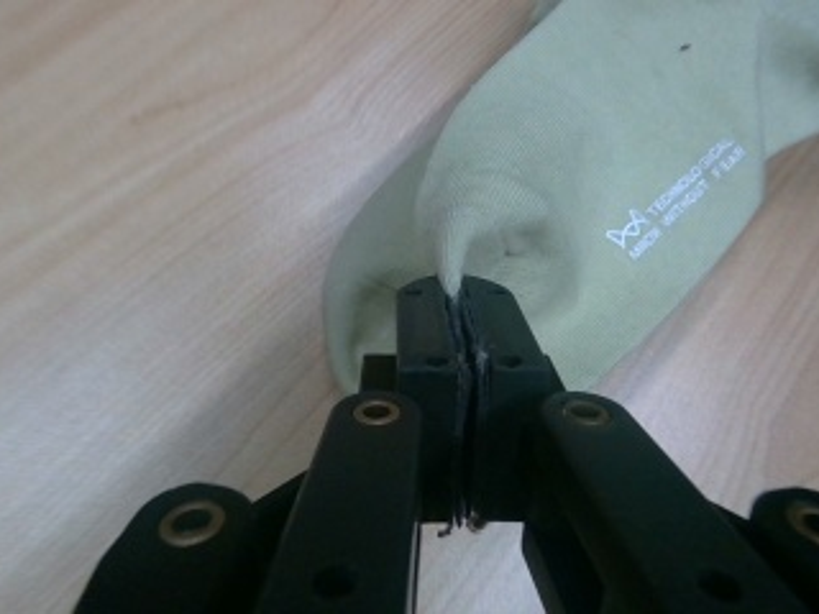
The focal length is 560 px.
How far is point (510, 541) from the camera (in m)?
0.151
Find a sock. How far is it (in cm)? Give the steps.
Pixel: (579, 195)
Edges: (498, 65), (704, 271)
Span in pixels = √((704 − 498)² + (271 − 65)²) = 291 px
Physical span ≈ 7.7 cm
Depth = focal length × physical span ÷ span in pixels = 560 × 7.7 ÷ 291 = 14.8 cm
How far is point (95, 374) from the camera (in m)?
0.151
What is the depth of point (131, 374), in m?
0.152
